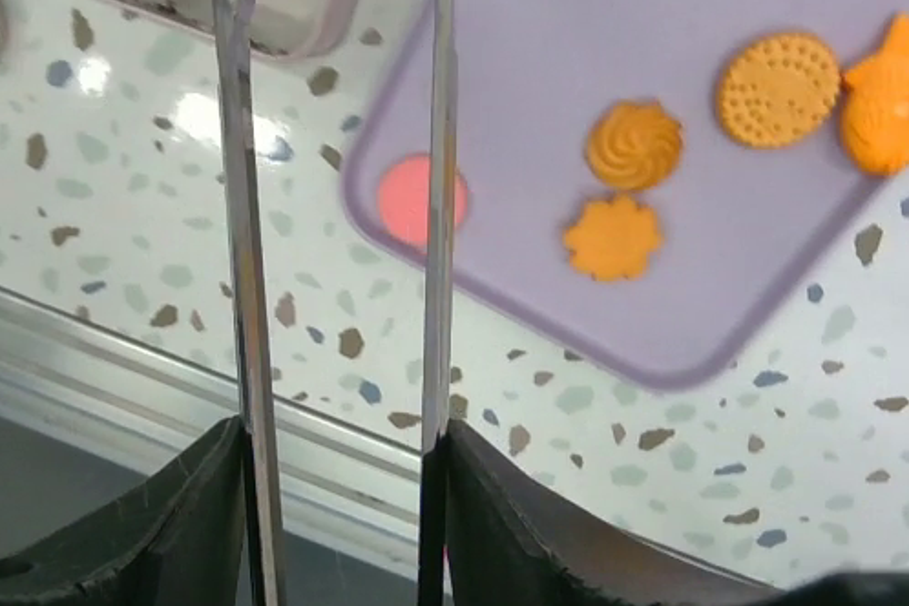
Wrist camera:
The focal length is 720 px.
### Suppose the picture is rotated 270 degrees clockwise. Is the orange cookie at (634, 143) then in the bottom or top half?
top

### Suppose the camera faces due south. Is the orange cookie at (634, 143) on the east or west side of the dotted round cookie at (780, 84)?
east

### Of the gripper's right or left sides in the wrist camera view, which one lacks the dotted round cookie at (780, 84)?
left

